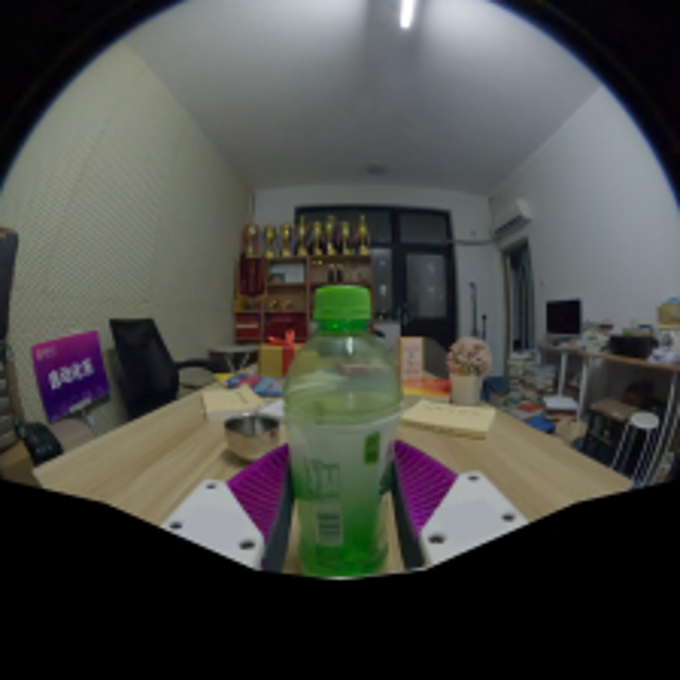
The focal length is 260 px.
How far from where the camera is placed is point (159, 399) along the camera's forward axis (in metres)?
1.241

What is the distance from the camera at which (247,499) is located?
0.276ft

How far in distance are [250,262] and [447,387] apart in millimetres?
3161

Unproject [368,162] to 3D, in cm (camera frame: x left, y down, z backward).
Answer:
(-34.8, -225.6, -284.2)

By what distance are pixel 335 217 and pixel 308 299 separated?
1294 millimetres

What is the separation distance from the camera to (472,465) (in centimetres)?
31.9

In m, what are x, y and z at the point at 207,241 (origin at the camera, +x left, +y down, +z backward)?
(1.408, -1.023, -2.404)

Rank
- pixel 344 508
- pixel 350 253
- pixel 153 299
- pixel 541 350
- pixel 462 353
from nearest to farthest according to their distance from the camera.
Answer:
pixel 344 508 → pixel 462 353 → pixel 153 299 → pixel 541 350 → pixel 350 253

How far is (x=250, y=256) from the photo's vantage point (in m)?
3.272

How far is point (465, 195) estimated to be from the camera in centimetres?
343.1

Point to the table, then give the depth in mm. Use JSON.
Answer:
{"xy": [138, 462], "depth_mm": 269}

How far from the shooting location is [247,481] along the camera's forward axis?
0.096 m

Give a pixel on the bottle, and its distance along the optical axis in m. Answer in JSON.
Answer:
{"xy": [344, 426], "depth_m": 0.098}

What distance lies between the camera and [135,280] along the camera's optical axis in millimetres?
1400

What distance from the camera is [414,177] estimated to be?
3.166 metres

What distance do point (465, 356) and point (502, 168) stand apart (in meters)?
3.493

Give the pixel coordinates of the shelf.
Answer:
[314, 289]

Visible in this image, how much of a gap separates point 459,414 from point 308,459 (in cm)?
48.4

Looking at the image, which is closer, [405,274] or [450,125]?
[450,125]

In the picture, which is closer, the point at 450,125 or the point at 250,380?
the point at 250,380

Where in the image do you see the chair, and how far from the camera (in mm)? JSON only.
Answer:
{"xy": [144, 362], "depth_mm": 1194}
